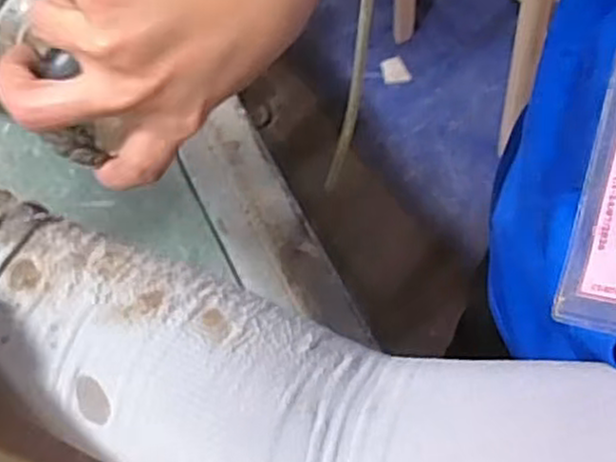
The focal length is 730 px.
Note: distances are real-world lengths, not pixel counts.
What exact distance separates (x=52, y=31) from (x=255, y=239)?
411 mm

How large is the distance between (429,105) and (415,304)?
1.666ft

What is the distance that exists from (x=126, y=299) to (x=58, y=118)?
9.0 cm

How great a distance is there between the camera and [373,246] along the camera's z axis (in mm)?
1542

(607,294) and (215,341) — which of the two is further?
(215,341)

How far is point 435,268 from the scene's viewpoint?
1521mm

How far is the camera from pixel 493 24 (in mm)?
1870

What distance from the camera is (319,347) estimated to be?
10.01 inches

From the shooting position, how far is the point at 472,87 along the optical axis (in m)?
1.74

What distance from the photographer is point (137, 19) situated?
273 millimetres

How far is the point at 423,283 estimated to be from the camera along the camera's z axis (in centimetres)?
151.2

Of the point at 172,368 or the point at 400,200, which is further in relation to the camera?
the point at 400,200

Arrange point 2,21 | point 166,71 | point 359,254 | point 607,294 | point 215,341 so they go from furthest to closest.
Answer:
point 359,254
point 2,21
point 166,71
point 215,341
point 607,294

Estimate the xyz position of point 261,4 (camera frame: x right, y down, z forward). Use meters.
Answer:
(-0.016, -0.082, 0.275)

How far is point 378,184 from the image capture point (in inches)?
63.08

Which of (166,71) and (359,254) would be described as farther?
(359,254)

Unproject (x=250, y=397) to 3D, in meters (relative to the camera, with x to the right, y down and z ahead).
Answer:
(-0.018, 0.053, 0.232)

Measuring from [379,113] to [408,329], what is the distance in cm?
54.1

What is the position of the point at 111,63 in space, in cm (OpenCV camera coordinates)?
(-7.1, -6.1, 28.2)

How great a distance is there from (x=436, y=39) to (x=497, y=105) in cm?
27.6

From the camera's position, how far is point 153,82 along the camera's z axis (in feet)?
0.95

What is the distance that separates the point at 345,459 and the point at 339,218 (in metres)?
1.34

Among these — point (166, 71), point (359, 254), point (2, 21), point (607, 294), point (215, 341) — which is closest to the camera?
point (607, 294)
